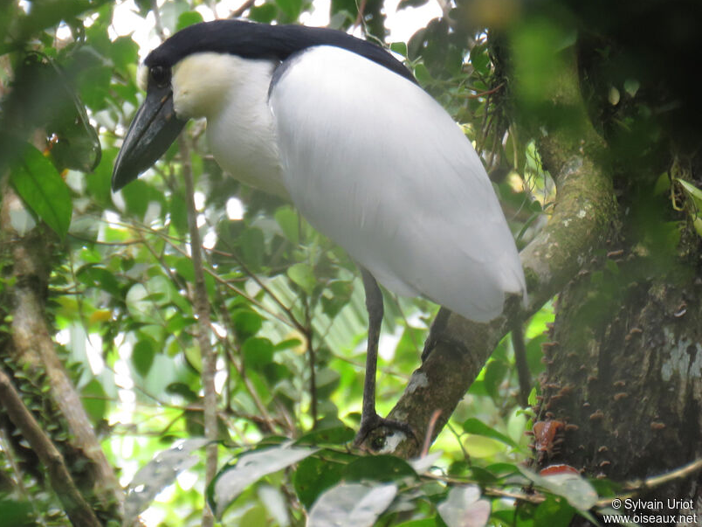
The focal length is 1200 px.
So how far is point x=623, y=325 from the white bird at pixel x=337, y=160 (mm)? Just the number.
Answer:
223
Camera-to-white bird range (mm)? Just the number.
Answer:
849
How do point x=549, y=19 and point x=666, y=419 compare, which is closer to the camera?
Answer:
point x=549, y=19
